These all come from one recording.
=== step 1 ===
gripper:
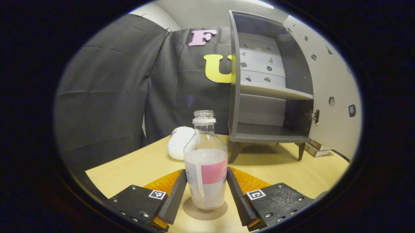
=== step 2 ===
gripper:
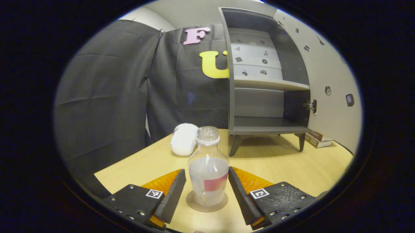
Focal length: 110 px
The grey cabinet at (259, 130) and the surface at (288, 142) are 34cm apart.
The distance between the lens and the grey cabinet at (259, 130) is 35cm.
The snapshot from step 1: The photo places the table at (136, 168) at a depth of 28cm.
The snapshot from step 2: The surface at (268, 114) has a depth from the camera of 58cm.
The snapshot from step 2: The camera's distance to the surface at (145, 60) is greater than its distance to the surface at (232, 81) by 45cm.
